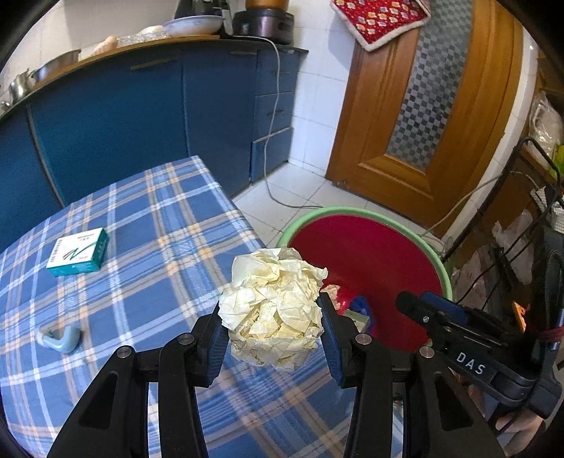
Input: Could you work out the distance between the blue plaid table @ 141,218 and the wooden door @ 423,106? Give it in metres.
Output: approx. 1.173 m
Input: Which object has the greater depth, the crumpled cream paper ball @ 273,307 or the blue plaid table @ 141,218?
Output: the blue plaid table
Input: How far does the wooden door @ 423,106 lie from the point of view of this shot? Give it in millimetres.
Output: approx. 716 mm
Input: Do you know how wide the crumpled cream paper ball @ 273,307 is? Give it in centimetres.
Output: approx. 4.8 cm
